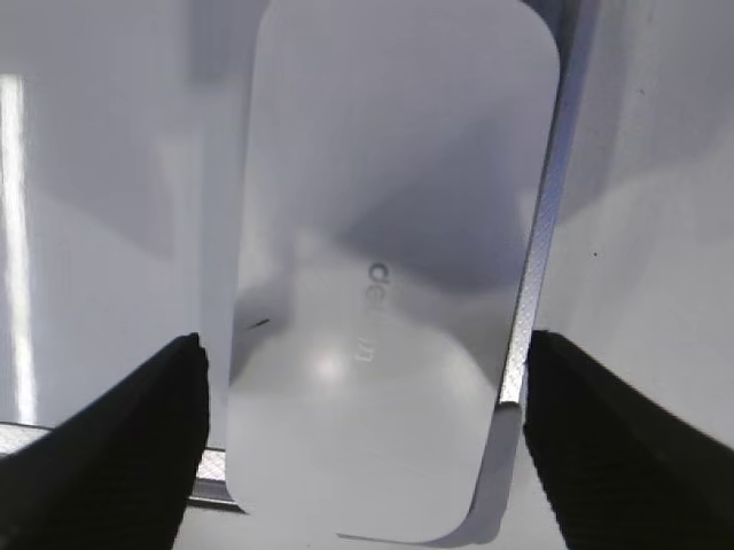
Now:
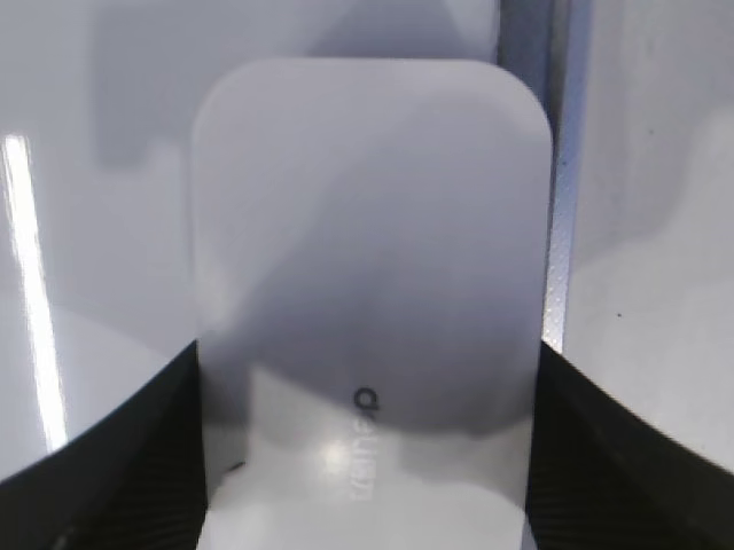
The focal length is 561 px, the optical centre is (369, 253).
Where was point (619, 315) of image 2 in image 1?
[595, 257]
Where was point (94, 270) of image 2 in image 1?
[138, 163]
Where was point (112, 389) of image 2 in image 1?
[140, 274]
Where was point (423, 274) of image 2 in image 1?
[439, 175]
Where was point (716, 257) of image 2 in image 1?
[683, 213]
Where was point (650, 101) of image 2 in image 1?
[644, 68]
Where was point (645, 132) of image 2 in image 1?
[636, 95]
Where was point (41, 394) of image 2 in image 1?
[74, 272]
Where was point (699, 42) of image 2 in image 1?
[691, 21]
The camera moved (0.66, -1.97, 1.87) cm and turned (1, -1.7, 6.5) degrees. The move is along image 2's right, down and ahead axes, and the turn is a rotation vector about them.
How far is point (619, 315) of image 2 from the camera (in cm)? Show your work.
Same point in image 1: (595, 257)
Lens distortion: small
Corrected for the turn = (595, 257) rotated by (-1, 1.7, -6.5) degrees = (614, 240)
Disparity in y = 240 - 315 = -75 px
Pixels from centre = 240 - 253 = -13 px
Depth = (focal length * move down - pixels from centre * move ahead) / disparity = (561 * (-1.97) - (-13) * 1.87) / (-75) = (-1105.17 - (-24.31)) / (-75) = -1080.86 / (-75) = 14.4 cm
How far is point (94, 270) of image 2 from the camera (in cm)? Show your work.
Same point in image 1: (138, 163)
Lens distortion: small
Corrected for the turn = (138, 163) rotated by (-1, 1.7, -6.5) degrees = (150, 199)
Disparity in y = 199 - 270 = -71 px
Pixels from centre = 199 - 253 = -54 px
Depth = (focal length * move down - pixels from centre * move ahead) / disparity = (561 * (-1.97) - (-54) * 1.87) / (-71) = (-1105.17 - (-100.98)) / (-71) = -1004.19 / (-71) = 14.1 cm
